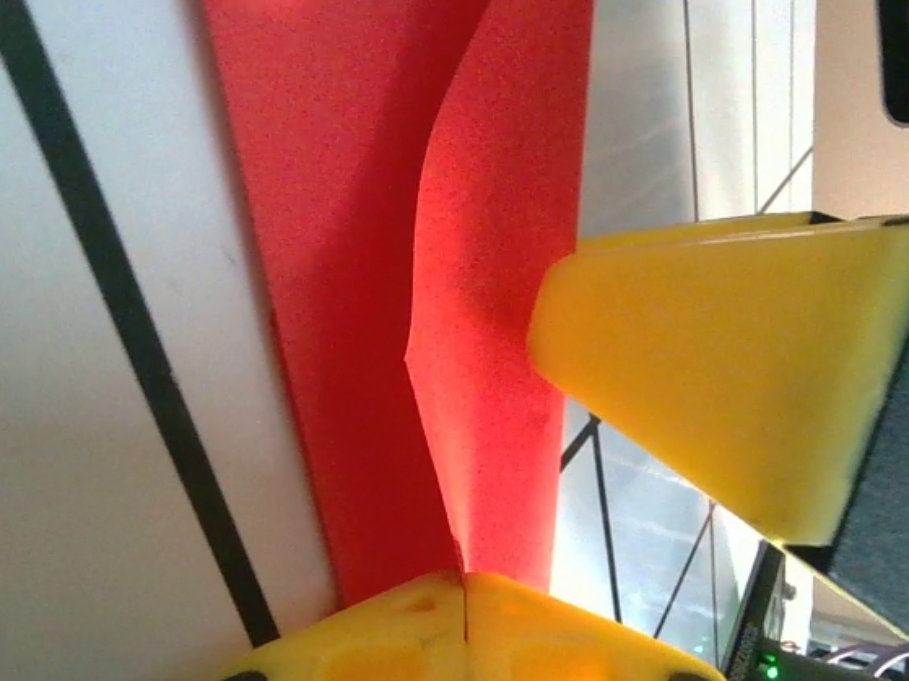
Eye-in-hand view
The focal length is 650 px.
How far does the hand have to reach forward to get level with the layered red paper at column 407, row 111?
Approximately 2.9 cm

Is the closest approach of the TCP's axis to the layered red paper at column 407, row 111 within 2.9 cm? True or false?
False

